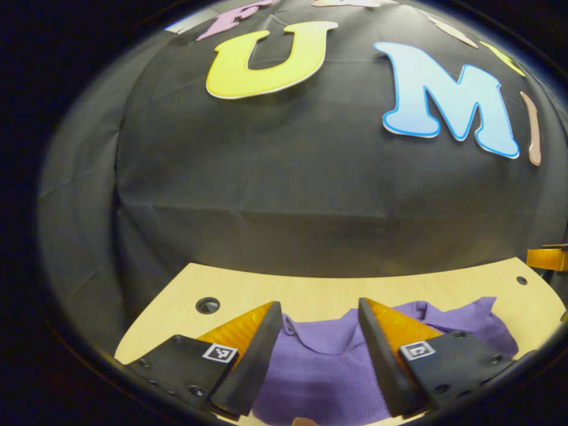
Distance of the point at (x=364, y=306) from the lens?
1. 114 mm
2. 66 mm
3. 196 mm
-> 1
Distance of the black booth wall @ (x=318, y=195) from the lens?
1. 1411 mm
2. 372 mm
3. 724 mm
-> 2
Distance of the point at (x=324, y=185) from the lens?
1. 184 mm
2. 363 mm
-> 2
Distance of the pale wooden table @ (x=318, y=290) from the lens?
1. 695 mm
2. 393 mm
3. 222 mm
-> 2
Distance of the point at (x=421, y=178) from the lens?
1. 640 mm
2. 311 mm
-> 2
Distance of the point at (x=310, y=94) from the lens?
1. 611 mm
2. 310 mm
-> 2
